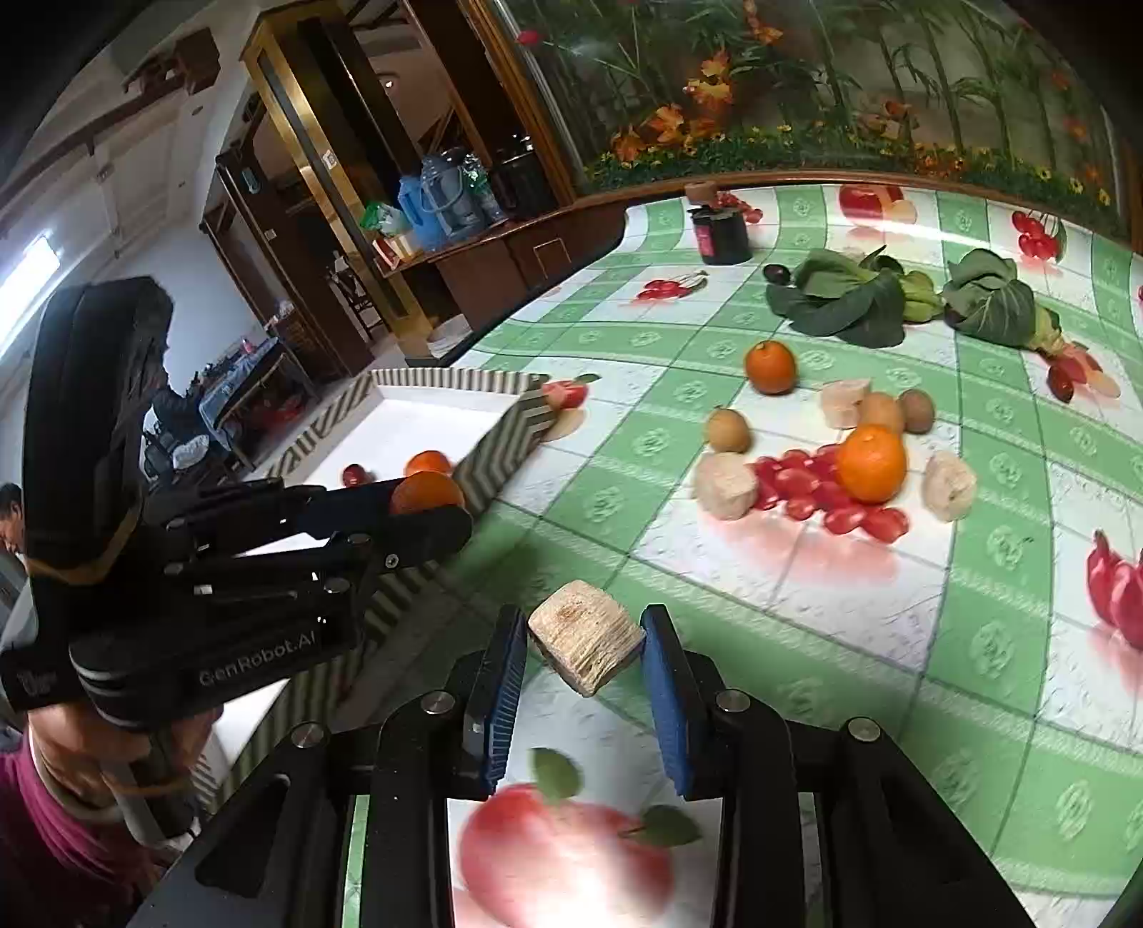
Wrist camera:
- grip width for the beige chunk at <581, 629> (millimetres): 27
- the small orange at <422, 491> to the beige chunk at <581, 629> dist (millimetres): 92
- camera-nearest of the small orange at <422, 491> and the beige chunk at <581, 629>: beige chunk
